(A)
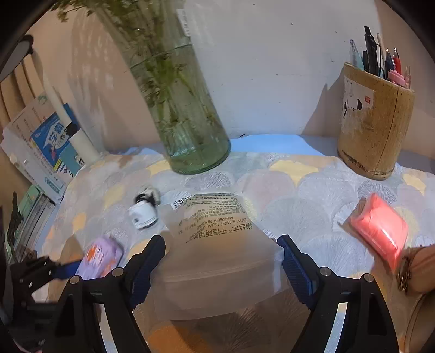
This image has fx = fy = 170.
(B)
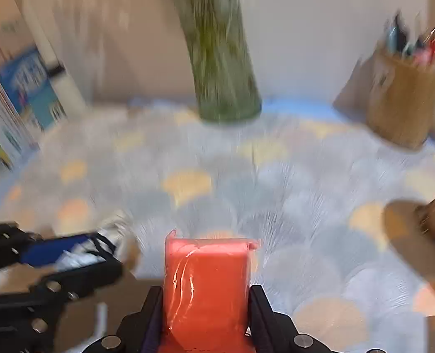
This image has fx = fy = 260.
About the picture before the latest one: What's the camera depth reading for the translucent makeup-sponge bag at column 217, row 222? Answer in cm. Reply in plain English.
The translucent makeup-sponge bag at column 217, row 222 sits 9.8 centimeters from the camera.
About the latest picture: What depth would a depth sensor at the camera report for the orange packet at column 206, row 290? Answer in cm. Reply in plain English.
In camera coordinates, the orange packet at column 206, row 290 has a depth of 8.4 centimeters.
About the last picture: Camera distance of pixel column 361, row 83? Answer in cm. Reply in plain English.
The estimated depth of pixel column 361, row 83 from the camera is 32.2 centimeters.
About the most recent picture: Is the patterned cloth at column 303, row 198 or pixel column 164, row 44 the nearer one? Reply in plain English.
The nearer to the camera, of the patterned cloth at column 303, row 198 and pixel column 164, row 44, is the patterned cloth at column 303, row 198.
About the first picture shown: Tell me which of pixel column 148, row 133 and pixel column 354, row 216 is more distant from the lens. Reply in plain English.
Comparing pixel column 148, row 133 with pixel column 354, row 216, the object at greater depth is pixel column 148, row 133.
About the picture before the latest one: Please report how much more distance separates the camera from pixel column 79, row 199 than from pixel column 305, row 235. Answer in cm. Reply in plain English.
The distance from the camera to pixel column 79, row 199 exceeds that to pixel column 305, row 235 by 13.3 centimeters.
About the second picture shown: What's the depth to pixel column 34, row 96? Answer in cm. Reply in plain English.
The z-distance from the camera to pixel column 34, row 96 is 42.5 centimeters.
